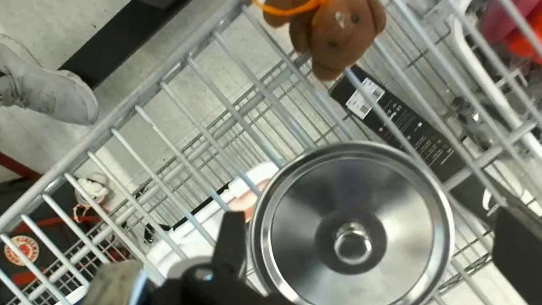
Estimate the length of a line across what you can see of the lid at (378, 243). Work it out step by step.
Real size ≈ 10.2 cm
Opposite edges: (265, 189), (441, 274)
Apparent size = √((441 - 265)² + (274 - 189)²) = 195 px
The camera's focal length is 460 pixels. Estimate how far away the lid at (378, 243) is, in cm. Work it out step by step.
Depth = focal length × real size / apparent size = 460 × 10.2 / 195 = 24.1 cm
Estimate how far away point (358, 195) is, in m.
0.245
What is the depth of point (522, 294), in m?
0.142
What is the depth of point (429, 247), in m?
0.241
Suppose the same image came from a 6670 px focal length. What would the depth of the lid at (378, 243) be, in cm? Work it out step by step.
Depth = focal length × real size / apparent size = 6670 × 10.2 / 195 = 348.9 cm
